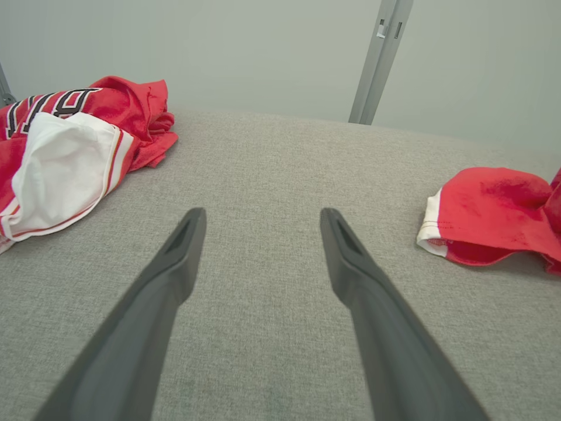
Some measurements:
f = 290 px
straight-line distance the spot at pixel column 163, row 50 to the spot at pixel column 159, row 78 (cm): 7
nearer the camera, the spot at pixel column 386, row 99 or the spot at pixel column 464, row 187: spot at pixel column 464, row 187
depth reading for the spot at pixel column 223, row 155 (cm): 33
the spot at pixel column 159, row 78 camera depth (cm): 72
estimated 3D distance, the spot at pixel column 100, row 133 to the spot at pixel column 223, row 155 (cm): 13
